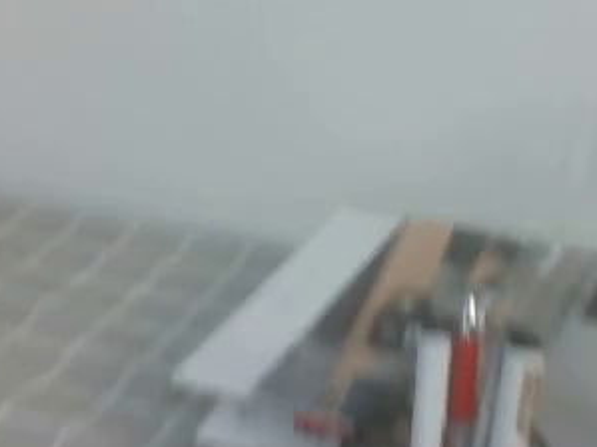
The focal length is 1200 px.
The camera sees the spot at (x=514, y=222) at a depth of 76.5 cm.
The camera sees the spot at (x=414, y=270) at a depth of 69.0 cm.
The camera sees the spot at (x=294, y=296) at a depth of 68.3 cm.
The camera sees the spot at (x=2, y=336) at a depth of 76.4 cm.
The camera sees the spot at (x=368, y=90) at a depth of 76.4 cm.
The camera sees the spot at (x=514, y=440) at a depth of 48.3 cm.
